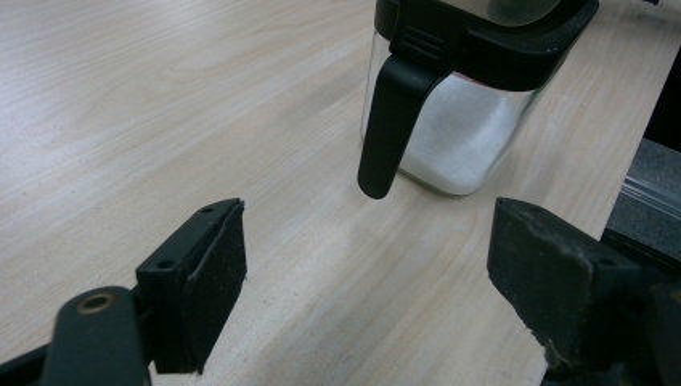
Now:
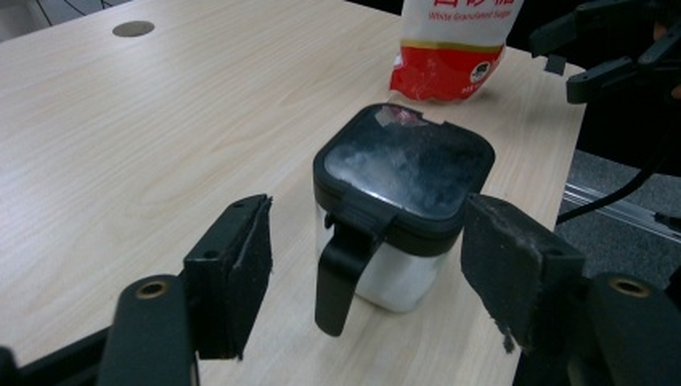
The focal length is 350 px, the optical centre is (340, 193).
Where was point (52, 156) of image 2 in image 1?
[88, 22]
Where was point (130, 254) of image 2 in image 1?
[159, 112]
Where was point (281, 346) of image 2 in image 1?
[314, 212]
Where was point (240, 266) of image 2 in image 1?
on the gripper
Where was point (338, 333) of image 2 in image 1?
[382, 195]
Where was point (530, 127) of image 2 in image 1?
[614, 48]
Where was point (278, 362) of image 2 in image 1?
[309, 226]
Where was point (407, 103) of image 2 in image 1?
hidden
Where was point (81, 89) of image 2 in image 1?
out of view
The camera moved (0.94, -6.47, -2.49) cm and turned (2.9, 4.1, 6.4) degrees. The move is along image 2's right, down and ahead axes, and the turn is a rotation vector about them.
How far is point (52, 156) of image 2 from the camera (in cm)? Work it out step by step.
Same point in image 1: (88, 22)
Lens distortion: small
Corrected for the turn = (88, 22) rotated by (-2.9, -4.1, -6.4) degrees = (36, 66)
Disparity in y = 66 − 156 = -90 px
Pixels from centre = 66 − 193 = -127 px
Depth = (focal length × move down − pixels from centre × move ahead) ÷ disparity = (350 × (-6.47) − (-127) × (-2.49)) ÷ (-90) = (-2264.5 − 316.23) ÷ (-90) = -2580.73 ÷ (-90) = 28.7 cm
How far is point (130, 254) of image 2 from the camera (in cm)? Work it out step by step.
Same point in image 1: (159, 112)
Lens distortion: small
Corrected for the turn = (159, 112) rotated by (-2.9, -4.1, -6.4) degrees = (121, 150)
Disparity in y = 150 − 254 = -104 px
Pixels from centre = 150 − 193 = -43 px
Depth = (focal length × move down − pixels from centre × move ahead) ÷ disparity = (350 × (-6.47) − (-43) × (-2.49)) ÷ (-104) = (-2264.5 − 107.07) ÷ (-104) = -2371.57 ÷ (-104) = 22.8 cm
